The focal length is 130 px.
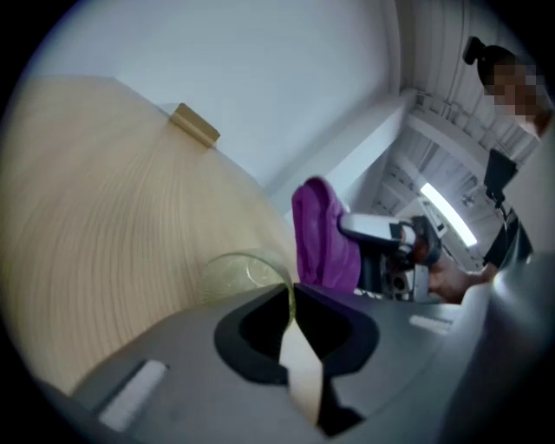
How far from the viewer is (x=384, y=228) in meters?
0.12

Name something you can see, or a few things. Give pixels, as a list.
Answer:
- mug (233, 274)

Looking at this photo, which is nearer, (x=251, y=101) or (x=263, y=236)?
(x=263, y=236)

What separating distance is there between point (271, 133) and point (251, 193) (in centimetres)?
50.4

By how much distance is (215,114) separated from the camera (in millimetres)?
510

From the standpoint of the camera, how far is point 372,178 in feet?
7.15

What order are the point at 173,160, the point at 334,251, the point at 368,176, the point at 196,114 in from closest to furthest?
the point at 334,251 < the point at 173,160 < the point at 196,114 < the point at 368,176

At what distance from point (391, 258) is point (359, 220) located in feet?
0.31

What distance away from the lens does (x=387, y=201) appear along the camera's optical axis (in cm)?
302.2

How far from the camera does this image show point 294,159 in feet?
3.34

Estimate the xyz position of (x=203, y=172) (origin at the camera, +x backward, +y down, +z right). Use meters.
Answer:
(-0.314, -0.130, -0.218)

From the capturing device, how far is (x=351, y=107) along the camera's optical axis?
854 mm

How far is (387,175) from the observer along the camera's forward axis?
2.56 m

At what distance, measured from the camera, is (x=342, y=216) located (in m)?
0.14

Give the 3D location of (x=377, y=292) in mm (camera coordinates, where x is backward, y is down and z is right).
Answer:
(-142, 100, 129)

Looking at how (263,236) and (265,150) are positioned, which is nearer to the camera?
(263,236)

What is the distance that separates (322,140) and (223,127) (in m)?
0.81

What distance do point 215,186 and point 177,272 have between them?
0.26m
